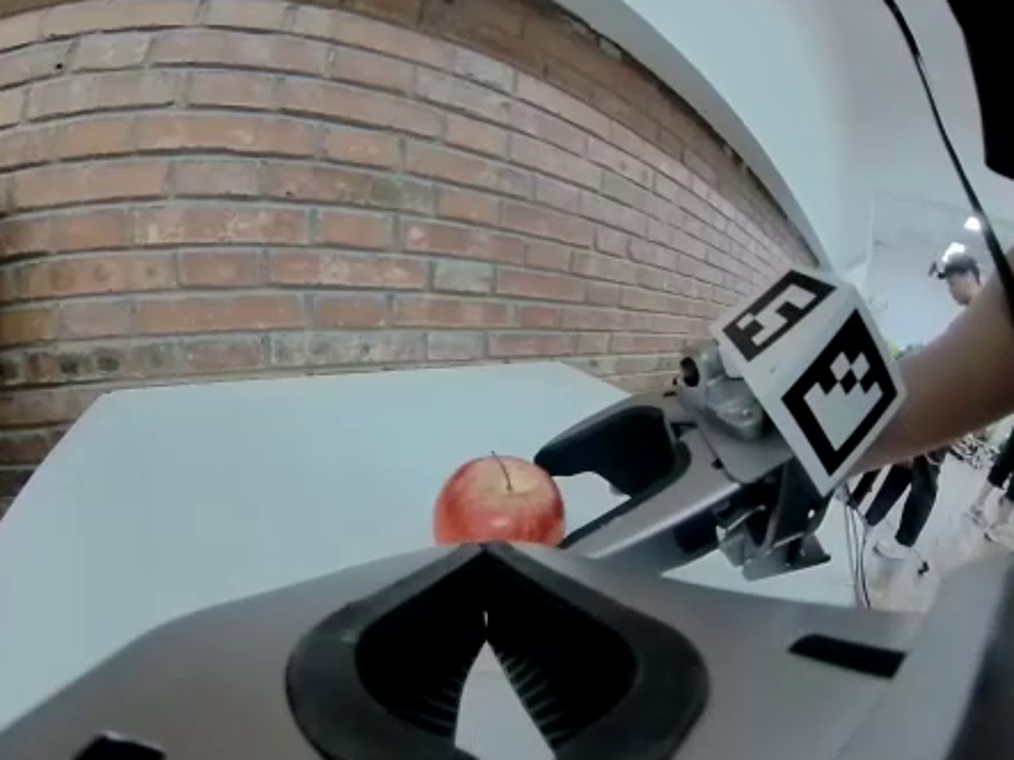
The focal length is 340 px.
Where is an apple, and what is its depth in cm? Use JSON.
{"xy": [500, 500], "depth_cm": 18.4}
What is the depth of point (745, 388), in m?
0.142
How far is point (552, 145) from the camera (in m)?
0.565
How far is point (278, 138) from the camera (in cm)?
35.5
